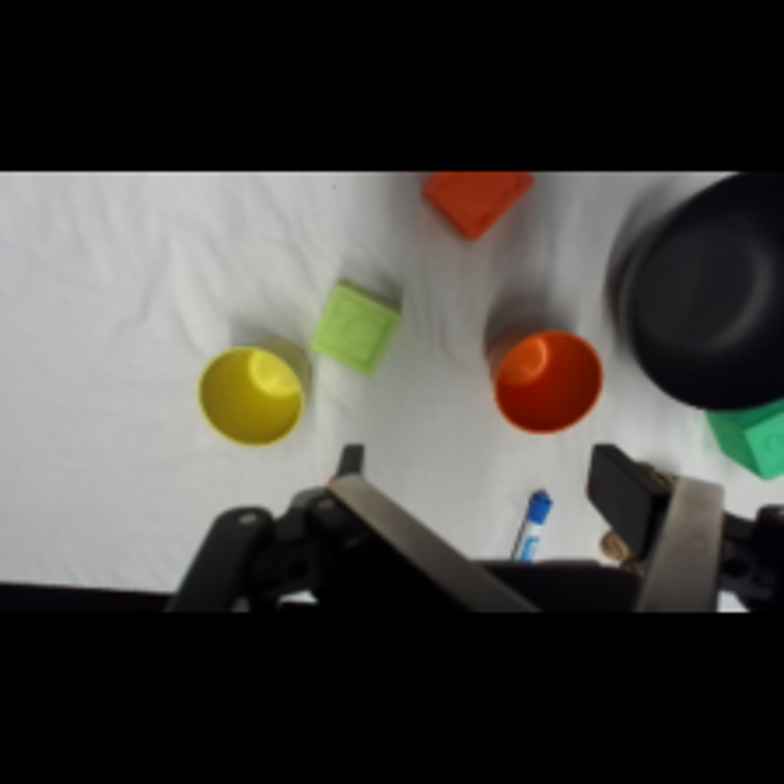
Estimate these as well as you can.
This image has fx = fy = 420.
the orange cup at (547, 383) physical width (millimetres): 95
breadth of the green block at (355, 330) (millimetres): 51
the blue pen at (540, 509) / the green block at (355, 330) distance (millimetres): 263
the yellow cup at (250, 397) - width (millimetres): 91
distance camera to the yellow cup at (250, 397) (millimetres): 388
